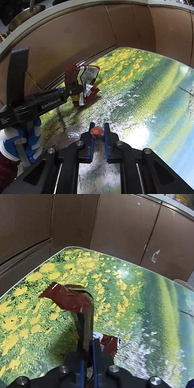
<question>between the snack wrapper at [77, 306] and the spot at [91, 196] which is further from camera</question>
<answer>the spot at [91, 196]</answer>
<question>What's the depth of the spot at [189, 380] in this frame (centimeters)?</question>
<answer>13.6 centimeters</answer>
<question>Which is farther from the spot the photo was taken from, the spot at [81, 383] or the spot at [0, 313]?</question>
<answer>the spot at [0, 313]</answer>
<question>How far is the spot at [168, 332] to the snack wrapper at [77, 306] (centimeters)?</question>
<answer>18.9 centimeters</answer>
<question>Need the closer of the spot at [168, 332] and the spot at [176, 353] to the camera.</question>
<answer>the spot at [176, 353]</answer>
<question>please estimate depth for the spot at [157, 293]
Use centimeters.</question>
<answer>28.6 centimeters</answer>
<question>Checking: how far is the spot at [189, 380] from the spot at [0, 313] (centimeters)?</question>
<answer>30.6 centimeters</answer>
